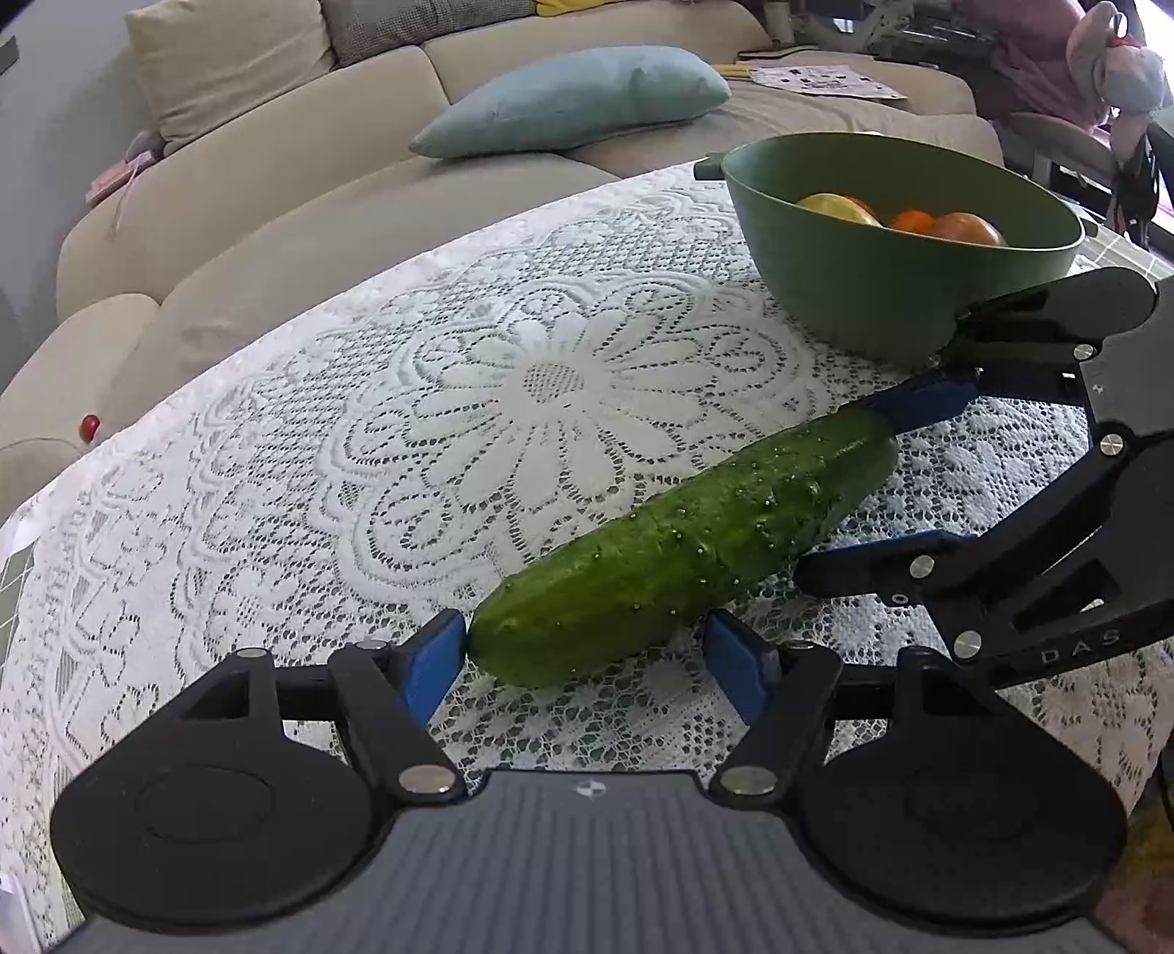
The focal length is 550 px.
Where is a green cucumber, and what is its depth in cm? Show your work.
Location: (695, 548)
Edge pixels: (656, 495), (715, 606)
Size in pixels = √((715 − 656)² + (606 − 495)²) = 126 px
Real size ≈ 3.4 cm
Distance from the camera = focal length × real size ÷ size in pixels = 550 × 3.4 ÷ 126 = 14.8 cm
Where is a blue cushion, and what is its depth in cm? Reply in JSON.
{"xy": [569, 100], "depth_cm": 60.1}
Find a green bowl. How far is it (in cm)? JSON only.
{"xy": [878, 293], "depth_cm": 18.5}
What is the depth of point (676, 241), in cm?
36.4
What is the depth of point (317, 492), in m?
0.245
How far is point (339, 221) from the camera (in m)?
0.586
